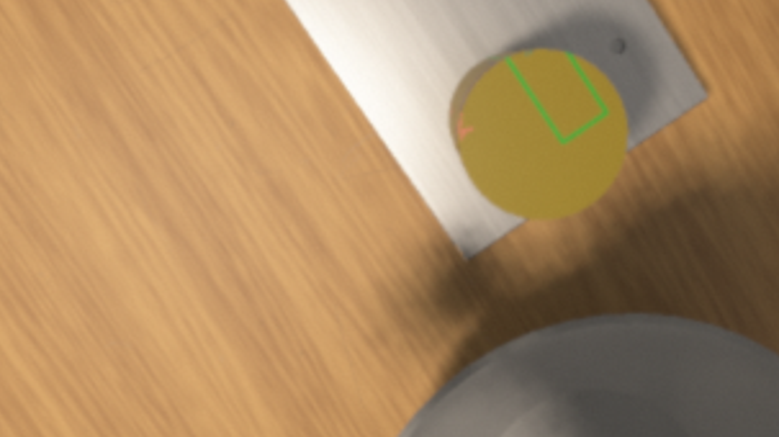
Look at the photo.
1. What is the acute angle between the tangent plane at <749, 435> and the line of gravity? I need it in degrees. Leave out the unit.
42
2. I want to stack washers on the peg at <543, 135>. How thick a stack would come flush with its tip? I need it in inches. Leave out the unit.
2.2
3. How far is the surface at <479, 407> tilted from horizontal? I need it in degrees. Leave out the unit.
49
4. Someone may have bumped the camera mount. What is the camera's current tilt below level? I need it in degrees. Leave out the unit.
80
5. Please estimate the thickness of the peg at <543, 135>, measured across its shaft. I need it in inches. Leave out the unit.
1.4
